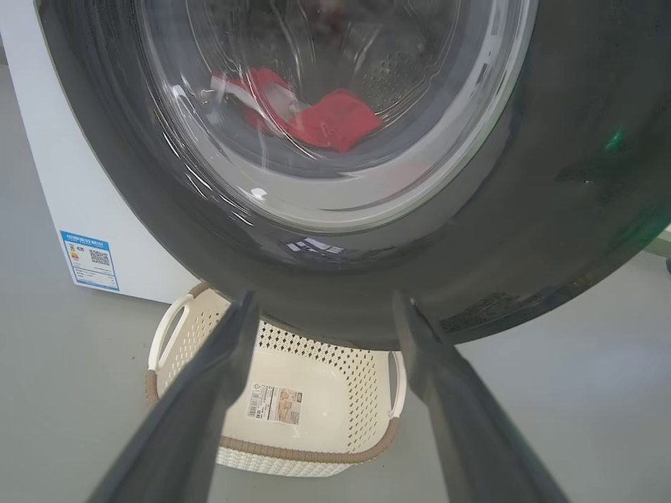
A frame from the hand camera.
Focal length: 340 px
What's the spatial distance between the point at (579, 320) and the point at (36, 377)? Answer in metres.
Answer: 1.098 metres
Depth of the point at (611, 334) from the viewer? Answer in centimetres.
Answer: 85.4 centimetres
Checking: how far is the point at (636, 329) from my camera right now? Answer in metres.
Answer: 0.894 metres
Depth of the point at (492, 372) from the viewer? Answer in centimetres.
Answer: 66.1 centimetres
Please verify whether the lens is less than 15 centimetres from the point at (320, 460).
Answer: no
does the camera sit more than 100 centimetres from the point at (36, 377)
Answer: no
